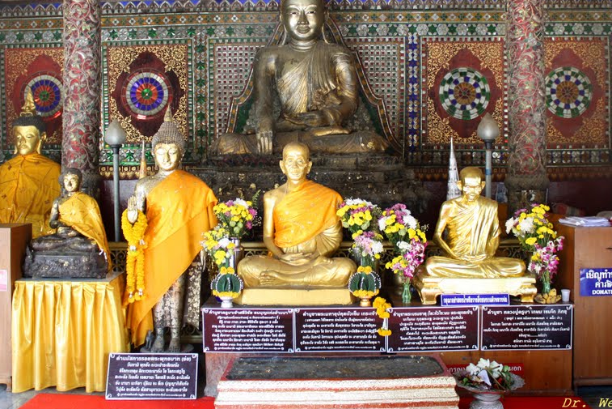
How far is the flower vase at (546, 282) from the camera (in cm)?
527.7
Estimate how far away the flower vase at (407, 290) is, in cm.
529.7
